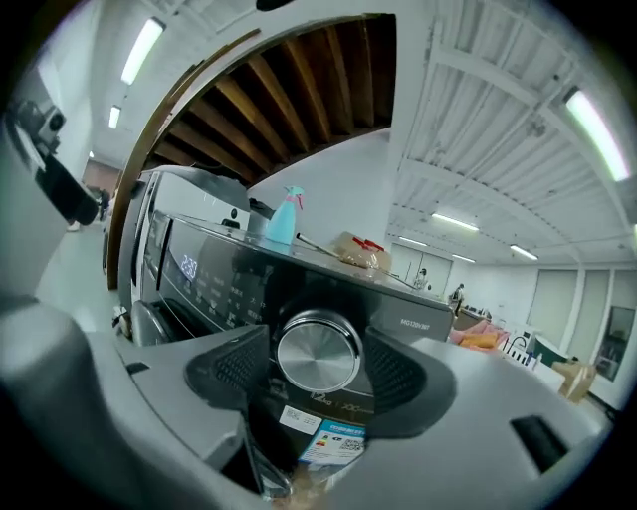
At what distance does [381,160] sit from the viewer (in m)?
1.60

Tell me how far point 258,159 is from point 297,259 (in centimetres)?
191.1

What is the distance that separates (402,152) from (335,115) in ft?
3.44

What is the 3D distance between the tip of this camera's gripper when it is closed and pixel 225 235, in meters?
0.12

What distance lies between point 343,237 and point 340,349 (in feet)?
4.94

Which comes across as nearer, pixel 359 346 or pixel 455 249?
pixel 359 346

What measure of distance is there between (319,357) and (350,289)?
5.3 cm

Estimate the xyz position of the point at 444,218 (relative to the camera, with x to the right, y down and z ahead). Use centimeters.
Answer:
(294.1, -77.7, 283.6)

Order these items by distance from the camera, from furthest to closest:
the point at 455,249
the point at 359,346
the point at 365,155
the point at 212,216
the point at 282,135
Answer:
the point at 455,249 → the point at 365,155 → the point at 282,135 → the point at 212,216 → the point at 359,346

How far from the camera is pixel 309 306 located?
104mm

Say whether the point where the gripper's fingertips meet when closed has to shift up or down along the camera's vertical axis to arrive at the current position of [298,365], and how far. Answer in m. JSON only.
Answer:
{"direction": "down", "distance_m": 0.027}

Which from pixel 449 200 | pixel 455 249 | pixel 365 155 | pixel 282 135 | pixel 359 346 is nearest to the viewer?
pixel 359 346

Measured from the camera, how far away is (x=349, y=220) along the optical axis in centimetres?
167.8

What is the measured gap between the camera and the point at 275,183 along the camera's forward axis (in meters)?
1.79

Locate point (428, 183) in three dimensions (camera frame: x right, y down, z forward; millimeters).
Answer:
(2168, -1344, 2400)

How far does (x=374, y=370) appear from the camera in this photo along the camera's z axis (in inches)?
2.90

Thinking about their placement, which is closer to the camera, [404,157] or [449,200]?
[404,157]

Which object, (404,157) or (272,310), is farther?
(404,157)

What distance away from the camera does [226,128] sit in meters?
1.01

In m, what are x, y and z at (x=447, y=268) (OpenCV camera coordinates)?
(5.348, 0.690, 5.042)

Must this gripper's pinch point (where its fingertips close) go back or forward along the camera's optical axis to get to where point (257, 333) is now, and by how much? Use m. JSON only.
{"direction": "back", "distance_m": 0.028}

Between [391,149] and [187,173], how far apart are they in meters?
2.18

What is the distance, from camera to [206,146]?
3.525 ft

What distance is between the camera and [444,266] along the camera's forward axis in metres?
5.09

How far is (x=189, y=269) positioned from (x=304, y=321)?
0.534 feet

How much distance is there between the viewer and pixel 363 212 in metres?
1.67

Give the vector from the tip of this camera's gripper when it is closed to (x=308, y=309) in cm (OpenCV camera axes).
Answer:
(-0.1, -1.2, -0.4)
